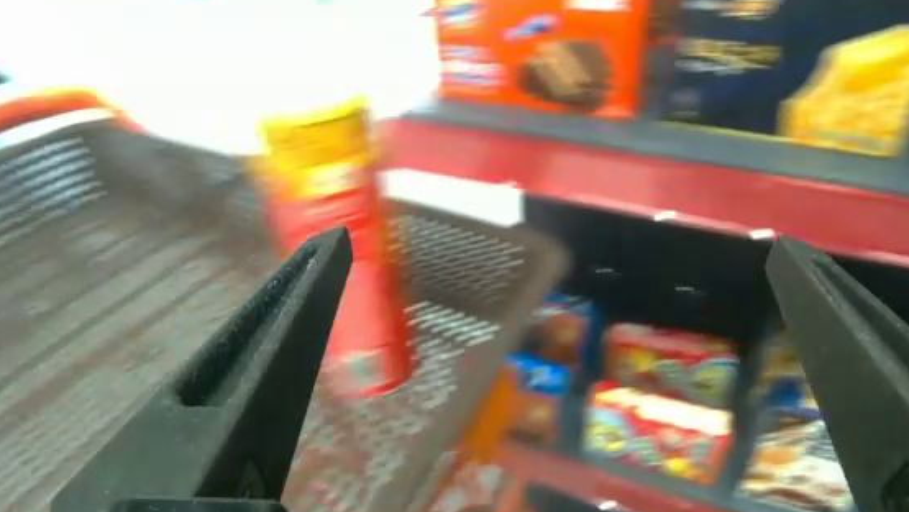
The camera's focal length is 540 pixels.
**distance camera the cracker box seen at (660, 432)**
Around 55.4 cm

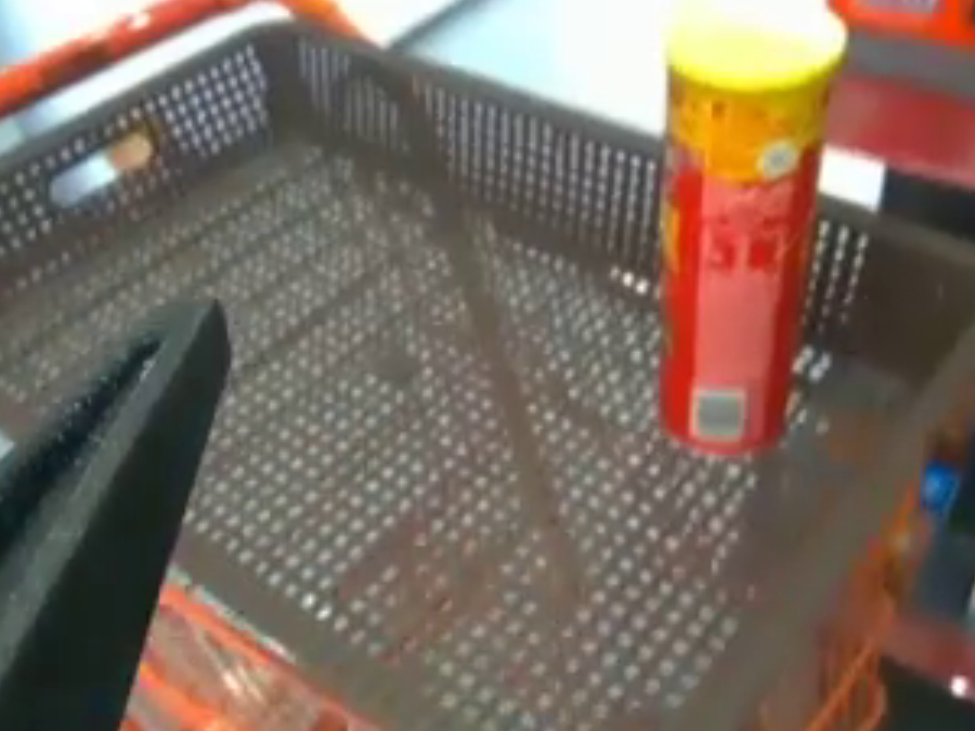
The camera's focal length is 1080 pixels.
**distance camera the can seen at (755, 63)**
Around 38.0 cm

